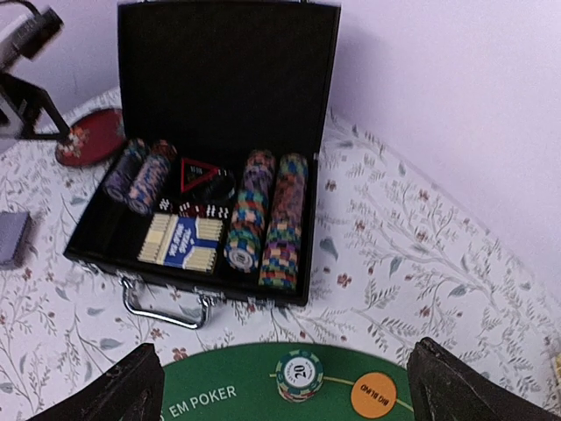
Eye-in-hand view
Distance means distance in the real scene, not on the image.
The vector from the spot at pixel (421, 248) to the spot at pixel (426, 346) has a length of 309 mm.
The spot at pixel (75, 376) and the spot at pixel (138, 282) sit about 139 mm from each other.
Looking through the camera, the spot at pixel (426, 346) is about 85 mm away.
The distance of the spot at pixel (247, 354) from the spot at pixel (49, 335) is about 246 mm.
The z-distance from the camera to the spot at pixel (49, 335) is 262 mm.
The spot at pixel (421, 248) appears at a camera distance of 363 mm.
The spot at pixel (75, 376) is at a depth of 241 mm.
